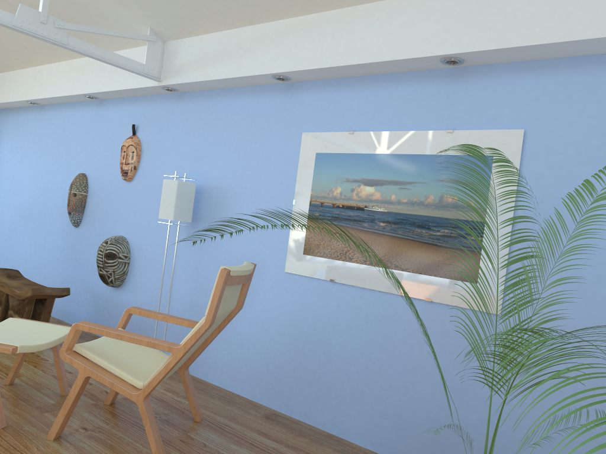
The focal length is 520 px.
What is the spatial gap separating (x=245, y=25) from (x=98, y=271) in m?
2.47

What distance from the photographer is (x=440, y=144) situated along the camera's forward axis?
289 cm

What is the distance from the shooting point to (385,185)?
3.08 meters

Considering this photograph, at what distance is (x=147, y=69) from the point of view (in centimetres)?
408

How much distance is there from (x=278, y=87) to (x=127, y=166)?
1.76 metres

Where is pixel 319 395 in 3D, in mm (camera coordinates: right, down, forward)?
(101, 1049, 3260)

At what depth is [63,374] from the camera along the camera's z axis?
3.27 meters

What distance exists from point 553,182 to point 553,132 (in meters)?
0.25

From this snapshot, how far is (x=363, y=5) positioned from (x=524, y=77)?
1015 mm

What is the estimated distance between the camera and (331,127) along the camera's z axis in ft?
11.0

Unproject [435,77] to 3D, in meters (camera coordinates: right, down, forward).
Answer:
(0.75, -0.84, 2.95)

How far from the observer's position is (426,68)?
296 cm

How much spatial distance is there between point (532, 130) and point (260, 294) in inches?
78.4

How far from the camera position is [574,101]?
2497 millimetres

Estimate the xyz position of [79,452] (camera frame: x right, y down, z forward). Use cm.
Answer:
(-108, 110, 255)

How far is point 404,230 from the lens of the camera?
298cm

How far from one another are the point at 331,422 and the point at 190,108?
263cm

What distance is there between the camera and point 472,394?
8.80 ft

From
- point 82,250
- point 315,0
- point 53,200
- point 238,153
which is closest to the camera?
point 315,0

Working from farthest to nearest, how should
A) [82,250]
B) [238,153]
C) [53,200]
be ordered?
1. [53,200]
2. [82,250]
3. [238,153]

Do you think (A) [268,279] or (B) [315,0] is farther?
(A) [268,279]

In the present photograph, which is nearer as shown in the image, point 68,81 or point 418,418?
point 418,418

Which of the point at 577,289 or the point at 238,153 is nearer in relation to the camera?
the point at 577,289
